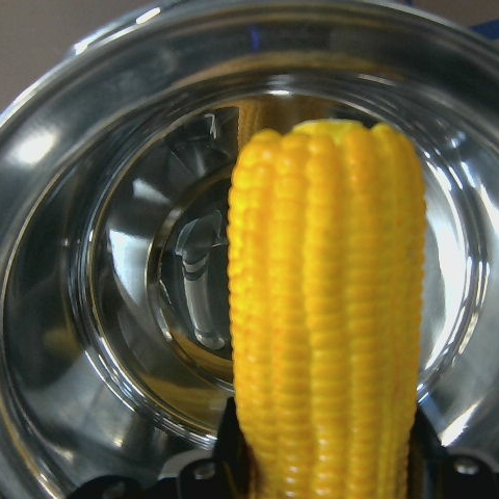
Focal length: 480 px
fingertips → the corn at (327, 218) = 9 cm
